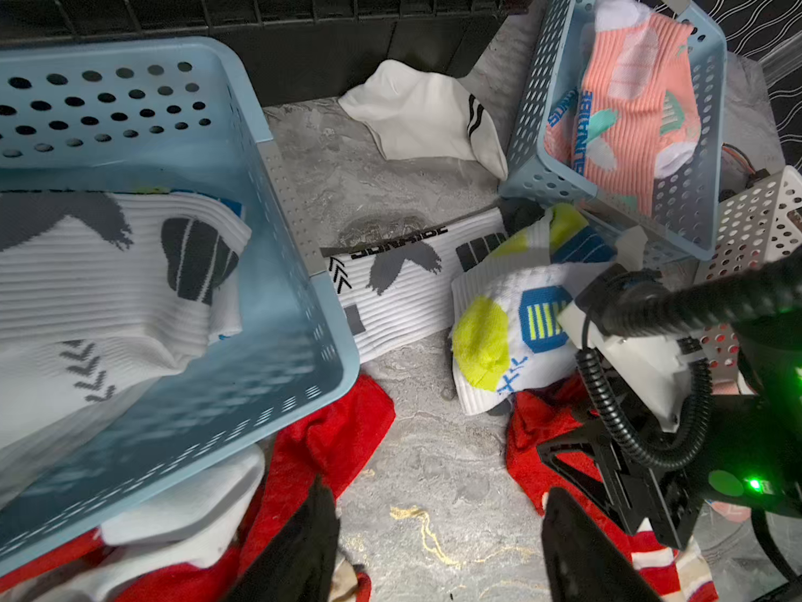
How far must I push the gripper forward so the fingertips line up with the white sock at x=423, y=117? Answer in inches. 12.5 in ahead.
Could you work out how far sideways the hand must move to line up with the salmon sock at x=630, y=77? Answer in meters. Around 0.192 m right.
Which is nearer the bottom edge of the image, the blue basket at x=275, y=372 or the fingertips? The fingertips are nearer the bottom of the image than the blue basket at x=275, y=372.
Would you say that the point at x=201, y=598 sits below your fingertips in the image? Yes.
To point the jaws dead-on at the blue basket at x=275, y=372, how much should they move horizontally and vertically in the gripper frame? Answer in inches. Go 4.7 in left and 2.8 in down.
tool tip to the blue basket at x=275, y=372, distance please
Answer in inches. 8.1 in in a straight line.
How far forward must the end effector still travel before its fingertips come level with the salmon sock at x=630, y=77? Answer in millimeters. Roughly 364 mm.
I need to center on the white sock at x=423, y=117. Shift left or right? Going by the photo, left.
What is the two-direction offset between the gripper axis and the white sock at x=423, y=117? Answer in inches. You'd move 0.7 in left and 3.3 in up.
